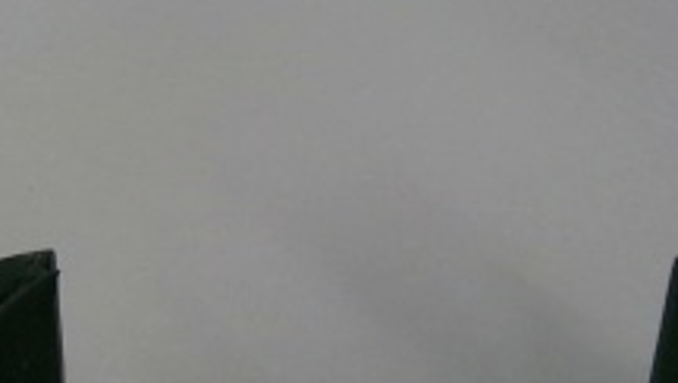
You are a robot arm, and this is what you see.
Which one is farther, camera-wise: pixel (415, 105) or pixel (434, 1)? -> Pixel (434, 1)
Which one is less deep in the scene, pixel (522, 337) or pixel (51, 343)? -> Pixel (51, 343)
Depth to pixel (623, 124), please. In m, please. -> About 0.216 m
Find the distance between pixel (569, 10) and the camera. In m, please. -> About 0.256 m
